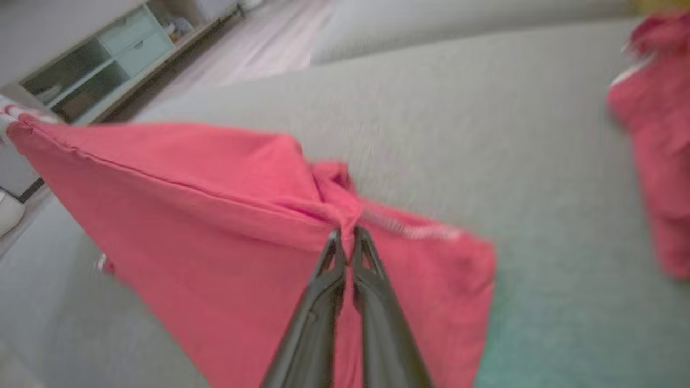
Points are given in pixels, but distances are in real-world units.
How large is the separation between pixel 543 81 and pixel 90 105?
2440mm

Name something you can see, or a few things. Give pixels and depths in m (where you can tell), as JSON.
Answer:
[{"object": "cushion", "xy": [458, 108], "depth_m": 0.215}, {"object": "garment", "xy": [216, 216]}]

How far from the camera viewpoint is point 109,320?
0.727 feet

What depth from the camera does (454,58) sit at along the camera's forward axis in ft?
0.89

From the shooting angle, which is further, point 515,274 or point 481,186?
point 481,186

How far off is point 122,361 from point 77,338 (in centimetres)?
7.8

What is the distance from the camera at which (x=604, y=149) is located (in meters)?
0.15

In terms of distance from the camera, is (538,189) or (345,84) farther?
(345,84)

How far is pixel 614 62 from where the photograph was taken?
0.20 metres

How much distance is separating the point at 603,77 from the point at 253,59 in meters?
1.99

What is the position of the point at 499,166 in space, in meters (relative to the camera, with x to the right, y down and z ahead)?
(0.100, -0.032, 0.171)

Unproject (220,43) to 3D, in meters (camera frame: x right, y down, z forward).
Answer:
(-1.105, -1.527, 2.312)

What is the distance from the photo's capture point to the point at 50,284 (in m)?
0.29

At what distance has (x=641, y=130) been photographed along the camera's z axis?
0.480 ft

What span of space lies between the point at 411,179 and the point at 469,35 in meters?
0.39

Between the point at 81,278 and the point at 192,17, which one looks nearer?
the point at 81,278

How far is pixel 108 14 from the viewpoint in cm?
182.2

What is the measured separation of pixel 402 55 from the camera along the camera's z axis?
1.025 ft
